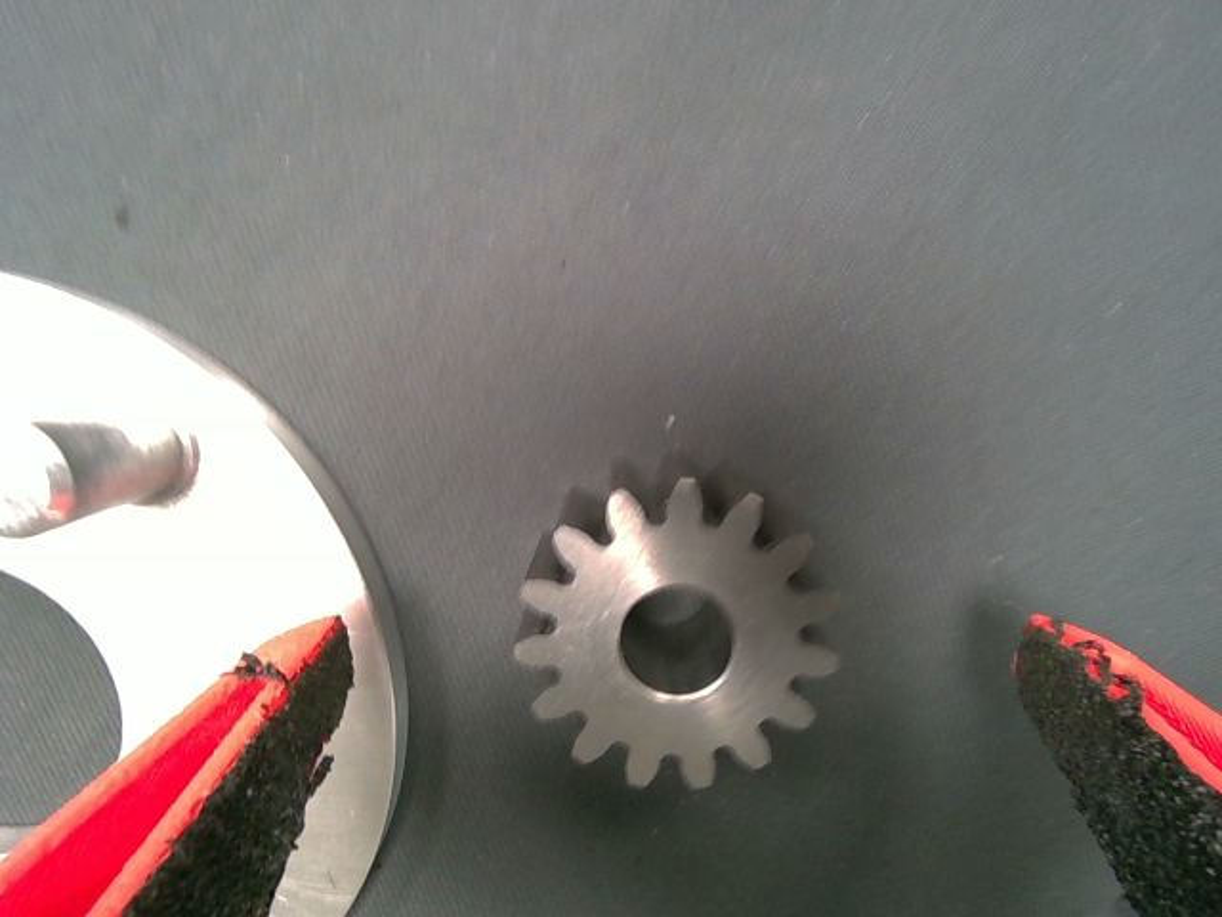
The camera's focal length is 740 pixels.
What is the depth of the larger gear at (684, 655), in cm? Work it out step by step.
Real size ≈ 3.7 cm
Edge pixels: (633, 497), (715, 752)
Size in pixels = √((715 - 633)² + (752 - 497)²) = 268 px
Distance from the camera = focal length × real size / size in pixels = 740 × 3.7 / 268 = 10.2 cm
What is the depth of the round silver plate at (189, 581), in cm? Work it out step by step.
Real size ≈ 4.5 cm
Edge pixels: (97, 643), (334, 487)
Size in pixels = √((334 - 97)² + (643 - 487)²) = 284 px
Distance from the camera = focal length × real size / size in pixels = 740 × 4.5 / 284 = 11.7 cm
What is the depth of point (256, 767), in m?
0.07
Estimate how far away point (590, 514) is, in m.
0.12
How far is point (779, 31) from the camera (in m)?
0.11
